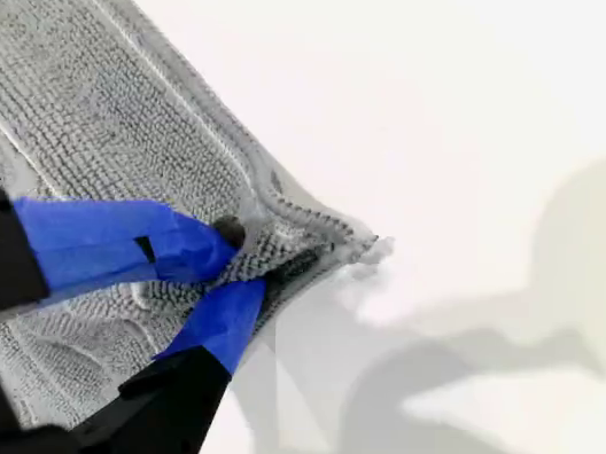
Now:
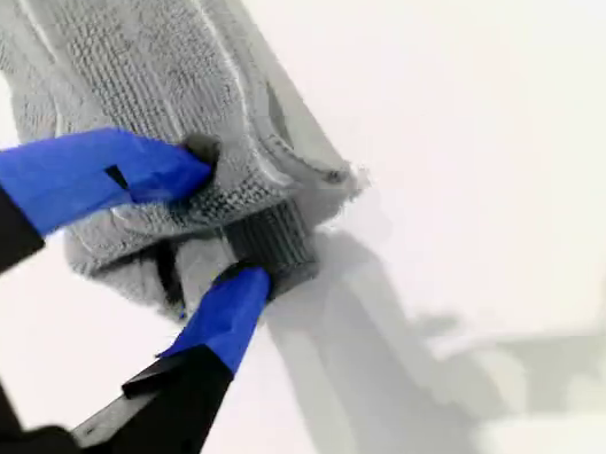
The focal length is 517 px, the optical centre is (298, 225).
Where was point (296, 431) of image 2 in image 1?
out of view
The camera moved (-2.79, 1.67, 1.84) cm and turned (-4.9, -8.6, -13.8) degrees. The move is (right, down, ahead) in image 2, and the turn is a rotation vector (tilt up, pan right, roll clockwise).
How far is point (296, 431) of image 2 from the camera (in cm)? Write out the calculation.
Same point in image 1: out of view, so can't triangulate
Depth ~ 17.2 cm
